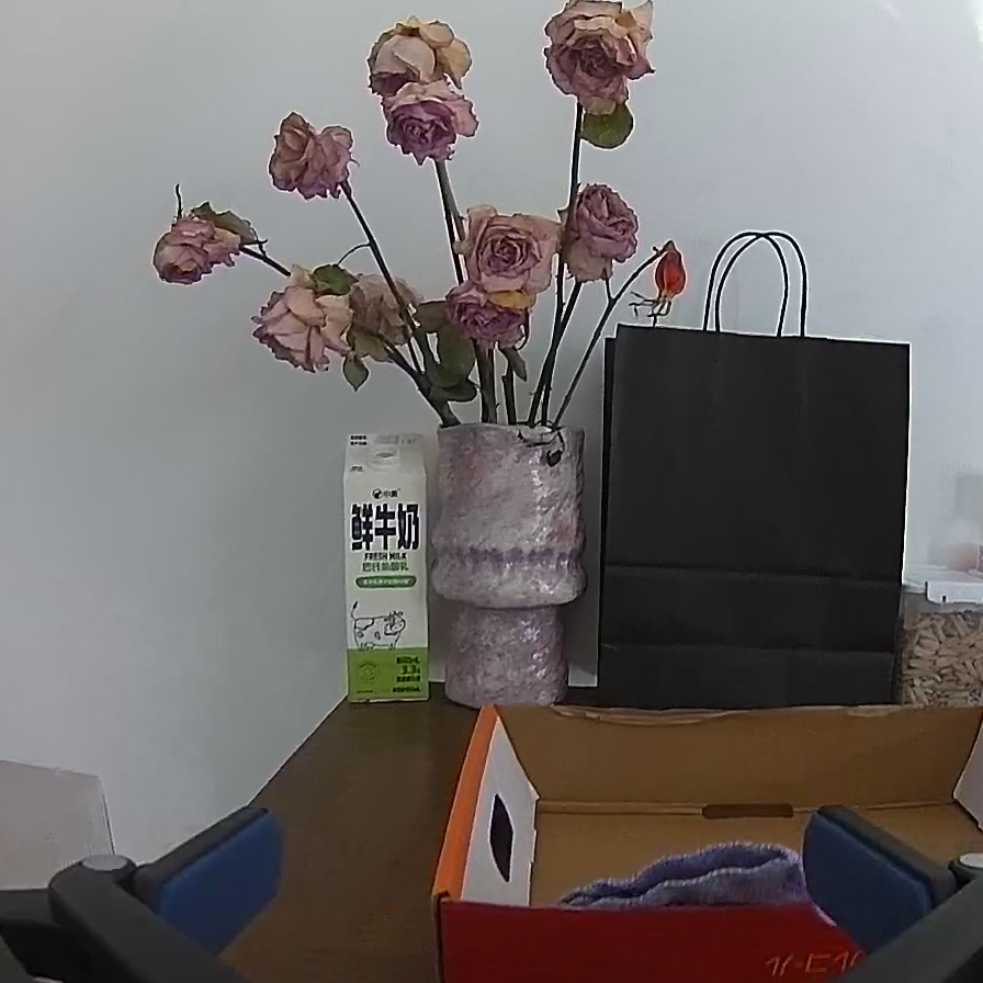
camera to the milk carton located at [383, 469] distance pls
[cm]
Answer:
It's about 69 cm away.
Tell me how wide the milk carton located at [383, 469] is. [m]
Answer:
Best guess: 0.07 m.
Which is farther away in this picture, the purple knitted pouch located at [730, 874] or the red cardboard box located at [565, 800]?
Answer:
The red cardboard box lies farther out.
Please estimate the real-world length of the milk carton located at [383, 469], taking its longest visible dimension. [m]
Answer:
0.23 m.
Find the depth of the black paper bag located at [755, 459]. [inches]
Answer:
About 26 in.
